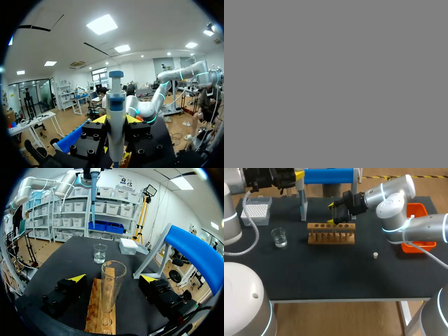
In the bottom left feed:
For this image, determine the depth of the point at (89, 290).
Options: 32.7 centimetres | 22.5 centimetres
22.5 centimetres
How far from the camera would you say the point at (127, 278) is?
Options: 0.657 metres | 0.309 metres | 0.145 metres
0.309 metres
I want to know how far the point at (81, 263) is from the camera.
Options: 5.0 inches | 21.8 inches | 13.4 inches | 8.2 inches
13.4 inches
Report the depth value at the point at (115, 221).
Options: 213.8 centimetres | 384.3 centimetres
213.8 centimetres
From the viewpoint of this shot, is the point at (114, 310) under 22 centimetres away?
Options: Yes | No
Yes
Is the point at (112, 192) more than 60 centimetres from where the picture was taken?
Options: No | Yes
Yes
